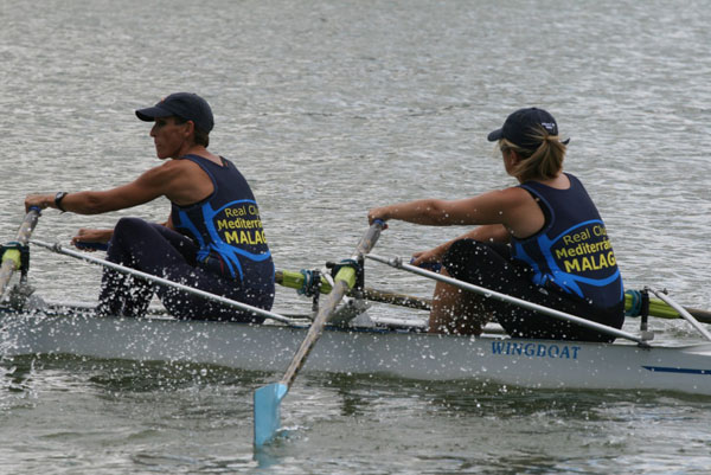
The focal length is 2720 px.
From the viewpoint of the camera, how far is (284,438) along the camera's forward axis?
55.0 ft

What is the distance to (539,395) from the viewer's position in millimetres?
18641

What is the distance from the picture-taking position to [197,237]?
19328 millimetres

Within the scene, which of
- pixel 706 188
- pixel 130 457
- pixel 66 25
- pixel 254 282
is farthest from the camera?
pixel 66 25

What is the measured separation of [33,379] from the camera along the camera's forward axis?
63.8 feet

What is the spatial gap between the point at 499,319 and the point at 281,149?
2397 centimetres

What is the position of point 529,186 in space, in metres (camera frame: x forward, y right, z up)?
(17.62, 1.13, 0.33)

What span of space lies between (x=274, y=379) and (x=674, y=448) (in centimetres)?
373

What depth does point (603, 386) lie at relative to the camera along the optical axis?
18.5m

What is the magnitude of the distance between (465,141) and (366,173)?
6.23 meters

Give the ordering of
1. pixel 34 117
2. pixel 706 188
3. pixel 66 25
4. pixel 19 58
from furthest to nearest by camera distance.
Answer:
pixel 66 25, pixel 19 58, pixel 34 117, pixel 706 188

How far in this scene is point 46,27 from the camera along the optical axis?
2916 inches

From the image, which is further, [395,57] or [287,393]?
[395,57]

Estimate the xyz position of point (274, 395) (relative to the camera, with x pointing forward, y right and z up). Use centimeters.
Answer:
(1672, -50, -97)

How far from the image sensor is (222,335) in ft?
64.0

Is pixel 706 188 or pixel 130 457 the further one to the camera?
pixel 706 188

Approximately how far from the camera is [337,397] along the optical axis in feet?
61.6

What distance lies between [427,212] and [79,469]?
11.7ft

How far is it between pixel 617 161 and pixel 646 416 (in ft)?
76.9

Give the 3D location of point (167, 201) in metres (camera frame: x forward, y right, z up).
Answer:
(35.22, -2.43, 0.46)

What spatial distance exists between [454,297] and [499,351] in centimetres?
48

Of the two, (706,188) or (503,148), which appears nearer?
(503,148)

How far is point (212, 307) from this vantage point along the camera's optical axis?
19.4m
